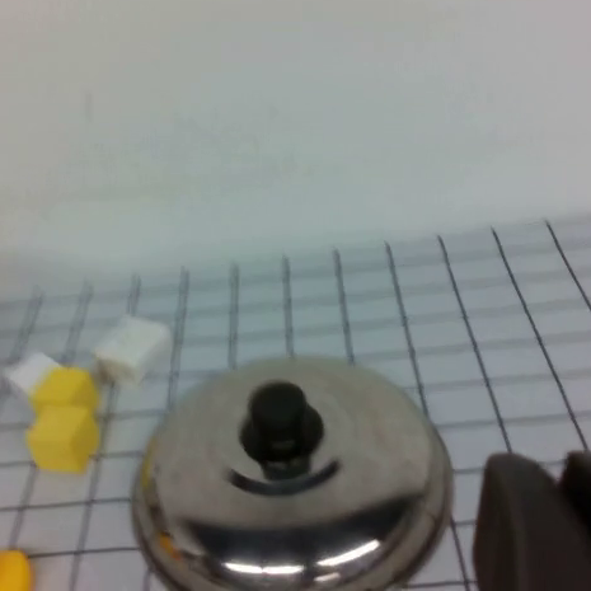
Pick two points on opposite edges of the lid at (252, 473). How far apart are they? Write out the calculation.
Real size ≈ 21.0 cm
Edges: (137, 475), (451, 472)
Size in pixels = √((451 - 137)² + (475 - 472)²) = 314 px
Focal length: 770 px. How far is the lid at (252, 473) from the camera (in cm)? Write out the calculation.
Distance from the camera = focal length × real size / size in pixels = 770 × 21.0 / 314 = 51.5 cm
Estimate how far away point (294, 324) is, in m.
0.664
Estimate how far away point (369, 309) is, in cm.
66.0
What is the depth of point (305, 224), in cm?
73.8
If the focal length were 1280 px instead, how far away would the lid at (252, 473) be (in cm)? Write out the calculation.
Distance from the camera = focal length × real size / size in pixels = 1280 × 21.0 / 314 = 85.6 cm
